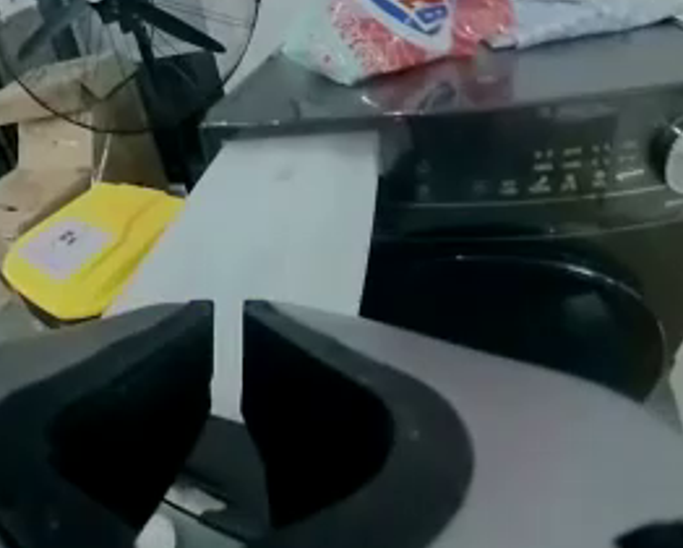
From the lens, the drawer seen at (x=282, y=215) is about 34.5 centimeters away.
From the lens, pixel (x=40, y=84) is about 98.2 centimeters away.
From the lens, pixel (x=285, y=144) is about 39.5 centimeters away.
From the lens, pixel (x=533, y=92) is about 32.2 centimeters away.
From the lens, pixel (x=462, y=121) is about 33.1 centimeters away.
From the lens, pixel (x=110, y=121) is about 114.7 centimeters away.
